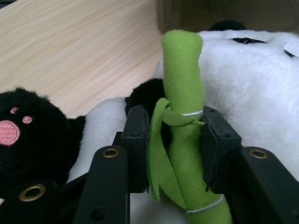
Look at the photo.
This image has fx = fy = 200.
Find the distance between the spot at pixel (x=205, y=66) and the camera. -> ~3.9 in.
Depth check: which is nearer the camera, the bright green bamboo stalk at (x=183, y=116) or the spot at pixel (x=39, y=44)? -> The bright green bamboo stalk at (x=183, y=116).
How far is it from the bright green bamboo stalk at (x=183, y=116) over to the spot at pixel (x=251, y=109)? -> ~1.1 in.
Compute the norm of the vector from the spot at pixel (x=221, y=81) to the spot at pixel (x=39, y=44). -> ~9.8 in.
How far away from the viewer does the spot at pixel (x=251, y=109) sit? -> ~3.4 in.
